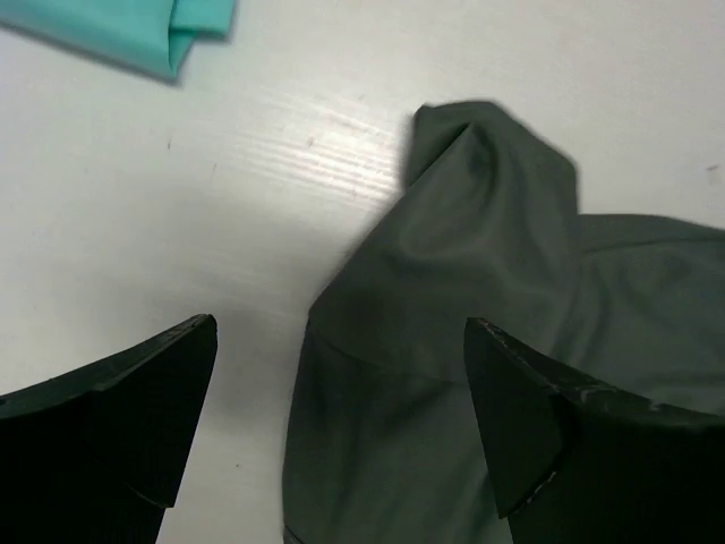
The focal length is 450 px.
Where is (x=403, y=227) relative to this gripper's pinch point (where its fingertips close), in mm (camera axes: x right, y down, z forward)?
(31, -42, 77)

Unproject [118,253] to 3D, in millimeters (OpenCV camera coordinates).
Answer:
(-120, -12, 225)

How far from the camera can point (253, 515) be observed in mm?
252

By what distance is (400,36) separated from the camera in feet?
0.71

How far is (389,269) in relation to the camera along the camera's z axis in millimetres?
231

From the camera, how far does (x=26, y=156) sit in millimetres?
216

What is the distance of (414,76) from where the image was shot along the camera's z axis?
0.721 ft

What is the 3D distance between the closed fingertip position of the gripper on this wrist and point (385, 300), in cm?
8.5

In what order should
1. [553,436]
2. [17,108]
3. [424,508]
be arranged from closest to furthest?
[553,436], [17,108], [424,508]

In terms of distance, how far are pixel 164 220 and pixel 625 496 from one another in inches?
8.60

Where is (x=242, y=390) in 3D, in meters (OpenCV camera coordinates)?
(-0.060, 0.061, 0.239)

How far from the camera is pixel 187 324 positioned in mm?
132

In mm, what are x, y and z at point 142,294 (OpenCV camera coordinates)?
(-109, 9, 229)

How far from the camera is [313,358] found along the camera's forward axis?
234mm

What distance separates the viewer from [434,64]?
0.22m

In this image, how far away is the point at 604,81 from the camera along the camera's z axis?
0.23 meters

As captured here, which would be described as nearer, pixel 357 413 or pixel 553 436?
pixel 553 436

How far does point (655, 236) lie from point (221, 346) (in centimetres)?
24.0

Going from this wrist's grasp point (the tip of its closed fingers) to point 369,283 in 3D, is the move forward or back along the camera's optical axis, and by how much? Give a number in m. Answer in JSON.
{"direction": "forward", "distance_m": 0.080}

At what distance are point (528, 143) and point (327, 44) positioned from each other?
0.367 feet

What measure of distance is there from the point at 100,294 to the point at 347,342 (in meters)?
0.13

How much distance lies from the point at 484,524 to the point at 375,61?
26.2 centimetres

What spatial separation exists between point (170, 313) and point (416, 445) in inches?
5.96

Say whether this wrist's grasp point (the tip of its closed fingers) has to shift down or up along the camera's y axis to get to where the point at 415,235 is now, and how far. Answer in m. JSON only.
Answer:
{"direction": "up", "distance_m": 0.038}

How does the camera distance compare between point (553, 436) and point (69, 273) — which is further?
point (69, 273)

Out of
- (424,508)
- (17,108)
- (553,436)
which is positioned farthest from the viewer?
(424,508)
